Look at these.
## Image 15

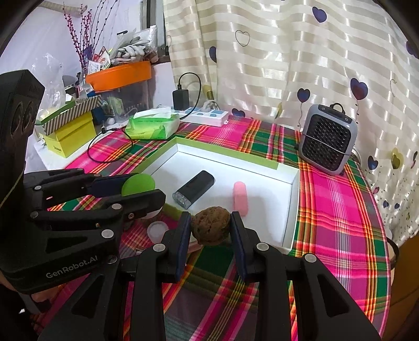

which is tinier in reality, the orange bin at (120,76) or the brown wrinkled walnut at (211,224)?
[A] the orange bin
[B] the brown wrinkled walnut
[B] the brown wrinkled walnut
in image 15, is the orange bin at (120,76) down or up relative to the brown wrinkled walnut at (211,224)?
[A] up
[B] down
[A] up
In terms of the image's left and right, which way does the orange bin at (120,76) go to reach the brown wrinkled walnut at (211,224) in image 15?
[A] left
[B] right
[B] right
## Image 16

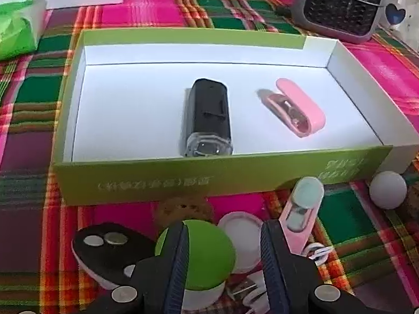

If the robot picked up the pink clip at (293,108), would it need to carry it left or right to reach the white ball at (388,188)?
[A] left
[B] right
[B] right
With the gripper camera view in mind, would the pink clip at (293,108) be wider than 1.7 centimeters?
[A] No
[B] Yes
[B] Yes
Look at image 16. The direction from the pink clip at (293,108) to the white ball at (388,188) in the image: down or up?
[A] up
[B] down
[B] down
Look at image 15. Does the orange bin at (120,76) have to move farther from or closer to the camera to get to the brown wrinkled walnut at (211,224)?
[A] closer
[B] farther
[A] closer
